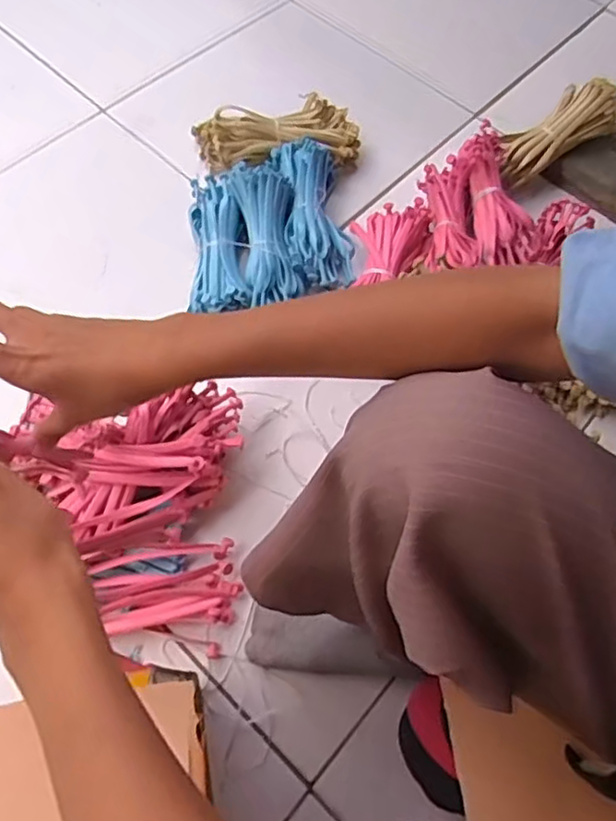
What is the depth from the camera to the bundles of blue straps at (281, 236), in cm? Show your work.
Opposite edges: (281, 145), (281, 301)
Physical size across the view ≈ 19.9 cm
Size in the image = 301 - 145 = 156 px
Focal length ≈ 650 px
Depth = focal length × physical size / size in the image = 650 × 19.9 / 156 = 82.9 cm
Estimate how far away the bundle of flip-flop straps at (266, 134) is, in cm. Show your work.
Opposite edges: (192, 135), (359, 129)
Physical size across the view ≈ 23.5 cm
Size in the image = √((359 - 192)² + (135 - 129)²) = 167 px
Depth = focal length × physical size / size in the image = 650 × 23.5 / 167 = 91.5 cm
